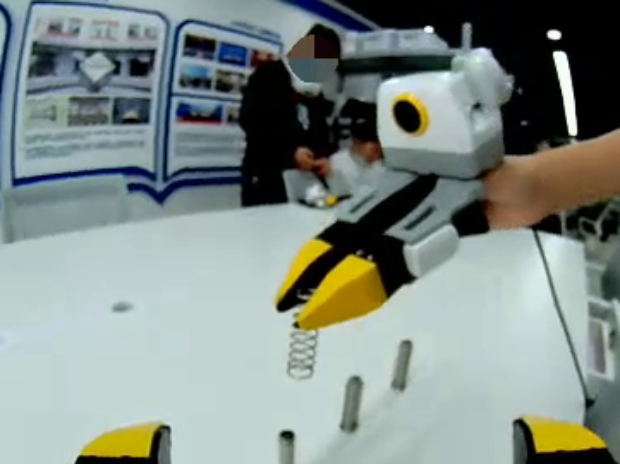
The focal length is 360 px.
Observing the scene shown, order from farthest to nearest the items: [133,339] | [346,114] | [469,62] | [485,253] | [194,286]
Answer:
[346,114] → [485,253] → [194,286] → [133,339] → [469,62]

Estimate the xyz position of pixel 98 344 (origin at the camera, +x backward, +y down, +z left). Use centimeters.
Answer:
(-39.2, 13.7, 27.2)

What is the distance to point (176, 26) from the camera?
2012 mm

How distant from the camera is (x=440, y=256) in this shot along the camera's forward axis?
19.0cm

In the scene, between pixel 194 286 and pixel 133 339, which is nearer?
pixel 133 339

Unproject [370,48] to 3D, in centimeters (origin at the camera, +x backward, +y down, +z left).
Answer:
(-265.3, -148.5, -46.0)

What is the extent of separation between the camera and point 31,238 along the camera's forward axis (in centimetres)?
81.7

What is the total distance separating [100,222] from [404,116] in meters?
1.042

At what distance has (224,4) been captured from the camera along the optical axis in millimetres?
2215

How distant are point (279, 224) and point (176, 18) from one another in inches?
71.74

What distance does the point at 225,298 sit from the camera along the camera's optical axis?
1.860ft

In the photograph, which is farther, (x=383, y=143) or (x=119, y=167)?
(x=119, y=167)

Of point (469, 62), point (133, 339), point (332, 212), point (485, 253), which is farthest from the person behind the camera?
point (332, 212)

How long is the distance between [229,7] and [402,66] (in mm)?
1434

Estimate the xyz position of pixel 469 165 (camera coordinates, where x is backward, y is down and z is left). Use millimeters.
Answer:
(-197, -40, -93)

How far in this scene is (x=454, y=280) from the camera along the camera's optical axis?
722 millimetres

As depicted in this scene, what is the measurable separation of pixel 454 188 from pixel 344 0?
3701 mm

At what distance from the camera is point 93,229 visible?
3.076ft

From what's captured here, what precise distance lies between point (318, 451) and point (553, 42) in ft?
16.308

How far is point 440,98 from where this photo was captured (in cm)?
19.0

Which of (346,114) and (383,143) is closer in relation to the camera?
(383,143)

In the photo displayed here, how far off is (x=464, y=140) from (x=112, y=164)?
221.7 cm

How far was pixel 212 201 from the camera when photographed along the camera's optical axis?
257.5cm
